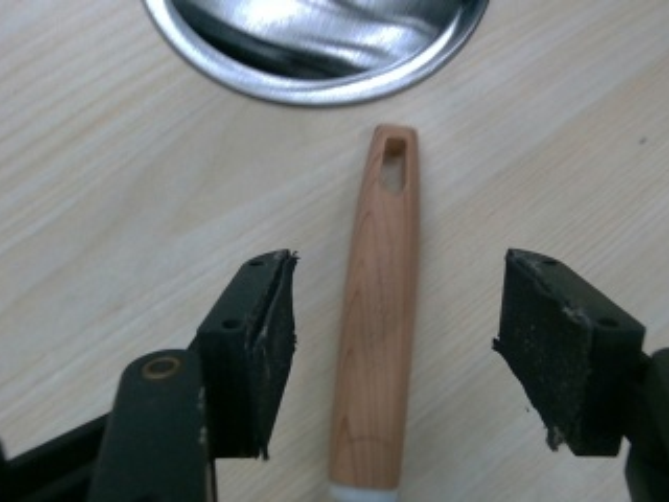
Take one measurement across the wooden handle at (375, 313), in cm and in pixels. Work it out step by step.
Real span ≈ 2.4 cm
Opposite edges: (344, 310), (414, 317)
Span in the image = √((414 - 344)² + (317 - 310)²) = 70 px
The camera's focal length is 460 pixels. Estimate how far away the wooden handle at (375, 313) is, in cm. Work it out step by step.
Depth = focal length × real span / span in the image = 460 × 2.4 / 70 = 15.8 cm
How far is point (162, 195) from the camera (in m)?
0.164
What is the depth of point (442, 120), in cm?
17.7
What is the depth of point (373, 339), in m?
0.145
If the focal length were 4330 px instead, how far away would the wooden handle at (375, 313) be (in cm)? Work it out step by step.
Depth = focal length × real span / span in the image = 4330 × 2.4 / 70 = 148.5 cm
